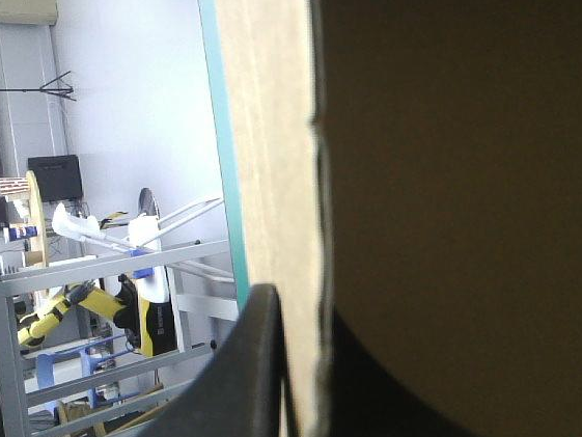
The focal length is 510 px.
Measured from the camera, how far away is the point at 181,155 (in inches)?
101.48

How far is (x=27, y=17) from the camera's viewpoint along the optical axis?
426.7 centimetres

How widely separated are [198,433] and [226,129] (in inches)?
18.97

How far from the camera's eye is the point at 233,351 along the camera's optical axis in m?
0.088

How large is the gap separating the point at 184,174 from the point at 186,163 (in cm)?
7.2

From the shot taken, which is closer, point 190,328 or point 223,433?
point 223,433

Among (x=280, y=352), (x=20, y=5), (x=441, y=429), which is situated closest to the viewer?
(x=441, y=429)

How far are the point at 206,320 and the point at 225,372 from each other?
2662 mm

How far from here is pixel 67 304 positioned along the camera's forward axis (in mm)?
3143

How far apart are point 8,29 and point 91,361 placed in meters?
2.922

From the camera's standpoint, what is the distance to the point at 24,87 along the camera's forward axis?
14.533 feet

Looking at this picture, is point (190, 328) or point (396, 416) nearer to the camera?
point (396, 416)

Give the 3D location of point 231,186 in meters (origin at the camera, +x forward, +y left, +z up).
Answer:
(0.536, 0.062, 0.034)

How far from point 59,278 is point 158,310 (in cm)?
154.0

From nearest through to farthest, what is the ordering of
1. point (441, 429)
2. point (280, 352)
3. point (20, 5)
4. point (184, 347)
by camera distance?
point (441, 429)
point (280, 352)
point (184, 347)
point (20, 5)

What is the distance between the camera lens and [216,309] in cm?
231.3

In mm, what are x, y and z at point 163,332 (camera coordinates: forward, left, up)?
(3037, 743, -663)

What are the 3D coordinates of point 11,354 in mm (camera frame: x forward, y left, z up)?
(1482, 789, -383)

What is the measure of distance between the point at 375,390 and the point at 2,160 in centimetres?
497.3

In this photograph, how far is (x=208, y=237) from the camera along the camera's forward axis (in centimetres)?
244.1

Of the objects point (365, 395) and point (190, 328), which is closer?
point (365, 395)

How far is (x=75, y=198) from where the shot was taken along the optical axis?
449.4 centimetres

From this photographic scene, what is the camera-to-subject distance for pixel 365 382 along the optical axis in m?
0.077
